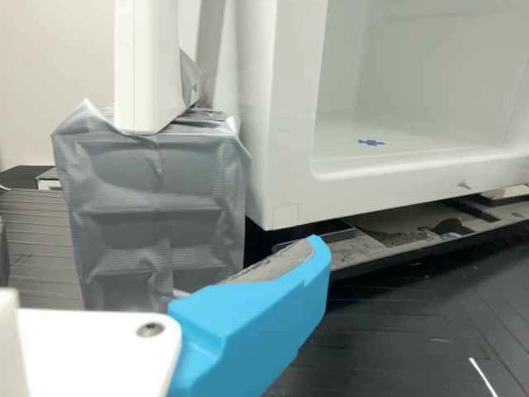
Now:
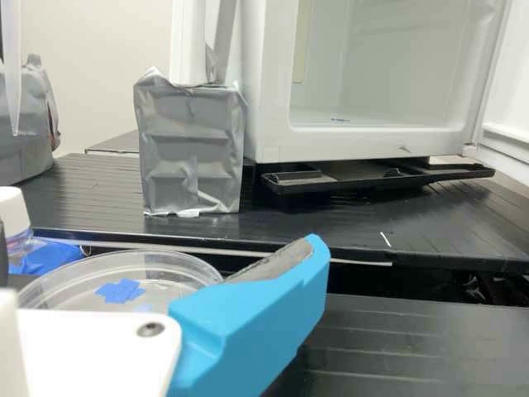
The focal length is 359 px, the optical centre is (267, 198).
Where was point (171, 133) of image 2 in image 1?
[124, 208]
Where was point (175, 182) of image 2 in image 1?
[136, 280]
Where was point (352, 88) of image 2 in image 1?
[373, 88]
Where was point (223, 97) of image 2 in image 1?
[210, 146]
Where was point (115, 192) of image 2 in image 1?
[55, 271]
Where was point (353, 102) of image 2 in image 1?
[374, 106]
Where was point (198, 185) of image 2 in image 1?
[174, 282]
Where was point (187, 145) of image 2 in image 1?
[152, 223]
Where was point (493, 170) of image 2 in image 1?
out of view
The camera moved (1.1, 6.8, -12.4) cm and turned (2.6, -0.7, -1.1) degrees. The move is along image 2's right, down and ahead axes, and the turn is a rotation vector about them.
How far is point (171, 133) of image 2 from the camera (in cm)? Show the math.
Match in image 1: (124, 208)
Lens distortion: small
With the camera's turn undone = (124, 208) rotated by (-2.6, 0.7, 1.1) degrees = (128, 222)
Disparity in y = 222 − 133 = 89 px
Pixels from centre = 222 − 198 = 24 px
Depth = (focal length × move down − pixels from centre × move ahead) ÷ disparity = (359 × 6.8 − 24 × (-12.4)) ÷ 89 = (2441.2 − (-297.6)) ÷ 89 = 2738.8 ÷ 89 = 30.8 cm
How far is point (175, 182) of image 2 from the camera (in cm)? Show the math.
Match in image 1: (136, 280)
Lens distortion: small
With the camera's turn undone = (136, 280) rotated by (-2.6, 0.7, 1.1) degrees = (138, 294)
Disparity in y = 294 − 182 = 112 px
Pixels from centre = 294 − 198 = 96 px
Depth = (focal length × move down − pixels from centre × move ahead) ÷ disparity = (359 × 6.8 − 96 × (-12.4)) ÷ 112 = (2441.2 − (-1190.4)) ÷ 112 = 3631.6 ÷ 112 = 32.4 cm
